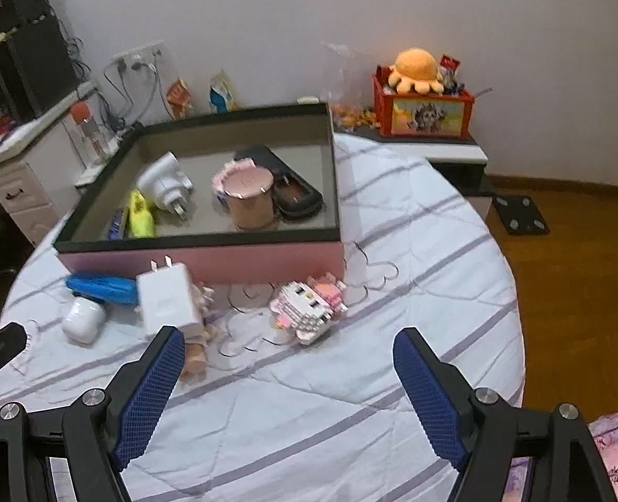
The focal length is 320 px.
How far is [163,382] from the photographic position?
8.9 centimetres

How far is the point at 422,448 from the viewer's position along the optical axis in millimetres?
171

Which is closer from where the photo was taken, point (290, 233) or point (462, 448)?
point (462, 448)

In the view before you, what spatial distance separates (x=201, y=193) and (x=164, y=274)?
17.2cm

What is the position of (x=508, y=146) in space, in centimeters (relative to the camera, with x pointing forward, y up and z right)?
(124.9, 48.0, 94.3)

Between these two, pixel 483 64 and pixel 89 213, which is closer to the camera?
pixel 89 213

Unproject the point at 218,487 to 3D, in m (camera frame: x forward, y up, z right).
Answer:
(0.161, -0.152, -0.055)

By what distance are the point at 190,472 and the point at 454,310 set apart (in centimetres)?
22.9

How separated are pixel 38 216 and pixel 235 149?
3.312 feet

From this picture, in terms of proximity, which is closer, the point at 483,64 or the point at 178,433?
the point at 178,433

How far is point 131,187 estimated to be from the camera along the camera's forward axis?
0.387 metres

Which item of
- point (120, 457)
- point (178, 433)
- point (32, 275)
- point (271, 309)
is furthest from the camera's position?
point (32, 275)

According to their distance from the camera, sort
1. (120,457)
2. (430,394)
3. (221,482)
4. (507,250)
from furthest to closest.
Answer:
(507,250)
(221,482)
(430,394)
(120,457)

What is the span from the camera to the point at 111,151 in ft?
3.461

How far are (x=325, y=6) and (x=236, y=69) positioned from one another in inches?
16.19

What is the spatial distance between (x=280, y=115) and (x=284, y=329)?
28.1 cm

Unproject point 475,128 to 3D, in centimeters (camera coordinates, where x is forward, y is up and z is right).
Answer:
(119.8, 52.5, 73.3)

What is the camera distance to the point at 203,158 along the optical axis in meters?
0.414

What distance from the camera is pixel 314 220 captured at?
1.038 feet

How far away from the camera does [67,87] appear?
2.911 ft

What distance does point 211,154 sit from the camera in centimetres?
41.9

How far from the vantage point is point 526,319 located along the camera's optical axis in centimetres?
95.5

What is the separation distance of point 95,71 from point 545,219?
2161mm
